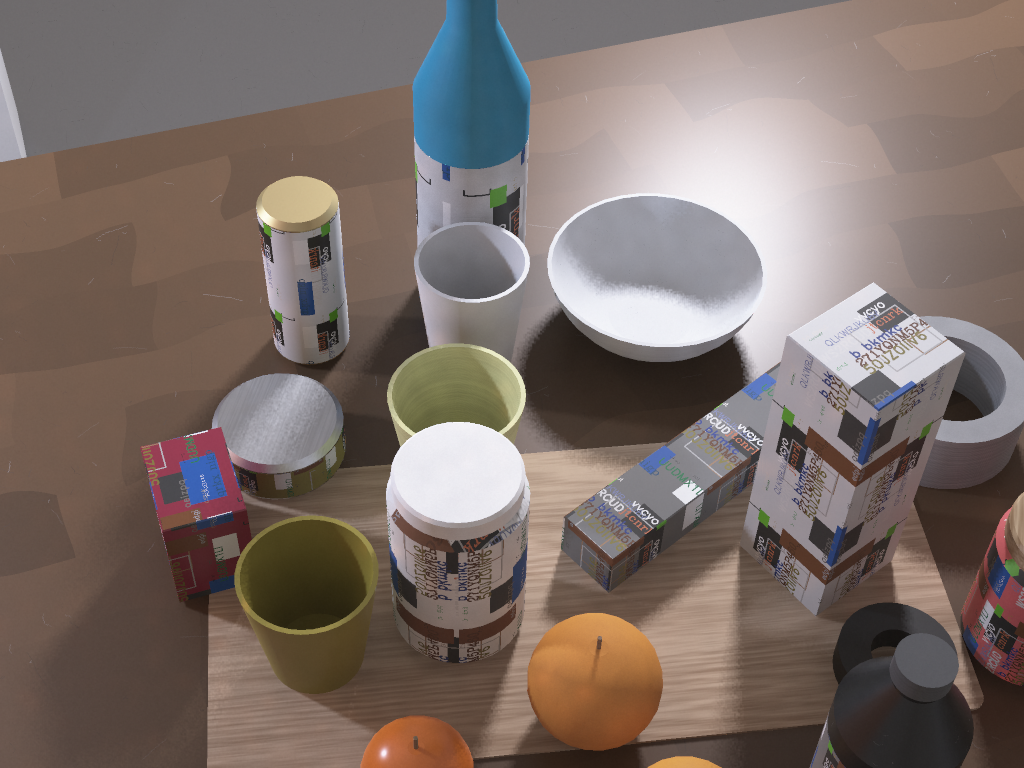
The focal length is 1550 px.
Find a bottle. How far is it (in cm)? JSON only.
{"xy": [899, 711], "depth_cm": 74.7}
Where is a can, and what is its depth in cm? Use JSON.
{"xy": [304, 269], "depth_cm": 101.4}
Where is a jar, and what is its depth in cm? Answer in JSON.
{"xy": [458, 541], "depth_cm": 83.8}
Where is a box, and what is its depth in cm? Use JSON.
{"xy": [198, 510], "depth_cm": 90.8}
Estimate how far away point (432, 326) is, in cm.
102.3
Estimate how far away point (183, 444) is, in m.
0.94
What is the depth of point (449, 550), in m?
0.84
